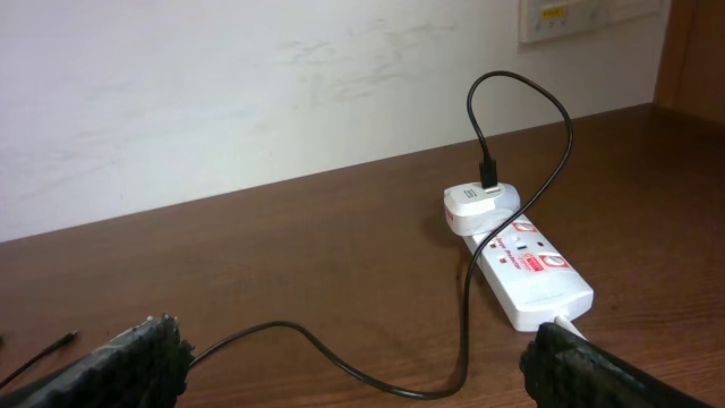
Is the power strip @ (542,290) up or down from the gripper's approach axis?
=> down
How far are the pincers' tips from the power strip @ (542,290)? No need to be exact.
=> 9 in
